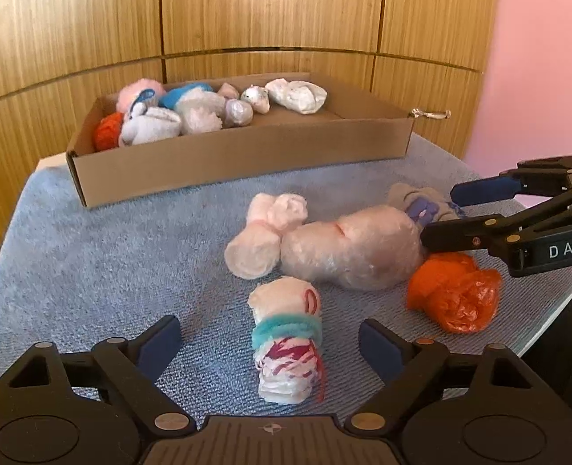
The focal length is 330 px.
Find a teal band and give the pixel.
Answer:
(286, 326)

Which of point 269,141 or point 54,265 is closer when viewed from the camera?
point 54,265

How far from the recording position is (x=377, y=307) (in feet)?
0.565

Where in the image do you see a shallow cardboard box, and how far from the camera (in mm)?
(228,159), 254 mm

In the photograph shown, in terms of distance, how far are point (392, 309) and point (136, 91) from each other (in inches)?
13.43

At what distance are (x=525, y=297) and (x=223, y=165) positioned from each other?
0.803ft

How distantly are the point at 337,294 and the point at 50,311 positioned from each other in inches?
6.42

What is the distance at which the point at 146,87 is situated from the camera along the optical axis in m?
0.333

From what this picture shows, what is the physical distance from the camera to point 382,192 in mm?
269

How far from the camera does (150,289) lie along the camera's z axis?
0.171 m

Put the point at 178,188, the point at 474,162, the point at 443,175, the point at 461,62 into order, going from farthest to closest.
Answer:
the point at 474,162, the point at 461,62, the point at 443,175, the point at 178,188

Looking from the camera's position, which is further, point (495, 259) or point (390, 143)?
point (390, 143)

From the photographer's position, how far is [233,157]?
0.836 feet

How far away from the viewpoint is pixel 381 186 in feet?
0.906

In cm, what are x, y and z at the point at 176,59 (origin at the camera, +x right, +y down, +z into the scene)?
(-14.0, -22.7, 37.6)

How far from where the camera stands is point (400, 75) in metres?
0.522

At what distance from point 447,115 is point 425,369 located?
67.1cm

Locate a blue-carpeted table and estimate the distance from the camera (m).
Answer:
[95, 257], 0.187 m

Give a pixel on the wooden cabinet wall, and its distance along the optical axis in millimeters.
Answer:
(273,3), 376 millimeters

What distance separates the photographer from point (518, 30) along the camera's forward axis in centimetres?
47.4

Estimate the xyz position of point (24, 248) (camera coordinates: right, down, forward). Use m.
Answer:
(-0.189, 0.010, 0.187)
